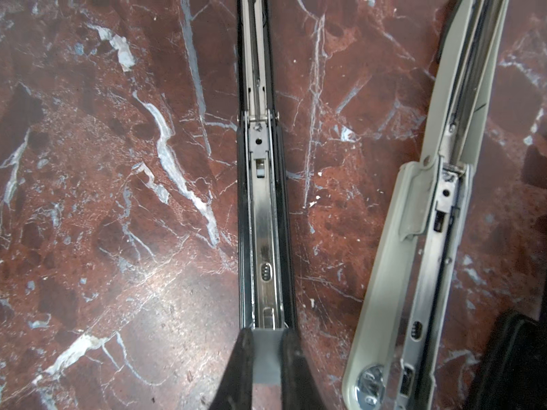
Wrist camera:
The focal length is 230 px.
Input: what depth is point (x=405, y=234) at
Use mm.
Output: 143
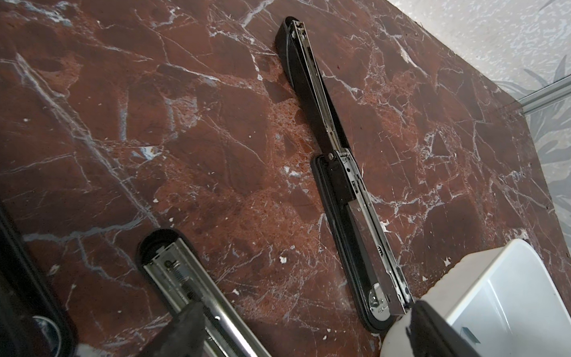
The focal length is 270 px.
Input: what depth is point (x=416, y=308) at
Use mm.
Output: 88
